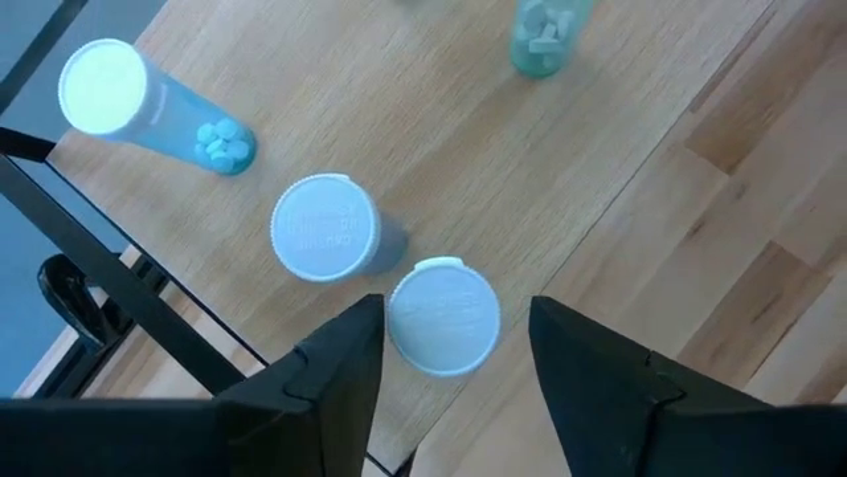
To bring the translucent green bottle to the white bottle cap at (107, 101), should the robot move it toward the left or the right side of the image?
A: left B: right
-> A
Toward the white bottle cap at (107, 101) in the image: is the translucent green bottle moved up or down?
A: up B: down
-> B
